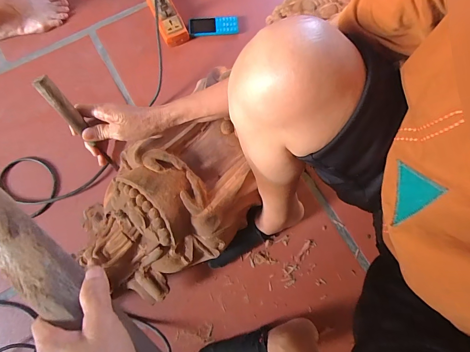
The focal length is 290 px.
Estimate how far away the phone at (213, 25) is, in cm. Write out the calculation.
Edges: (188, 28), (238, 24)
True span across the line of sight ≈ 13.1 cm
Span in pixels = √((238 − 188)² + (28 − 24)²) = 50 px
Depth = focal length × true span / span in pixels = 290 × 13.1 / 50 = 76.0 cm
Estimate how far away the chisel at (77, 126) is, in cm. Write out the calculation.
Edges: (37, 77), (116, 170)
True span across the line of sight ≈ 17.9 cm
Span in pixels = √((116 − 37)² + (170 − 77)²) = 122 px
Depth = focal length × true span / span in pixels = 290 × 17.9 / 122 = 42.5 cm
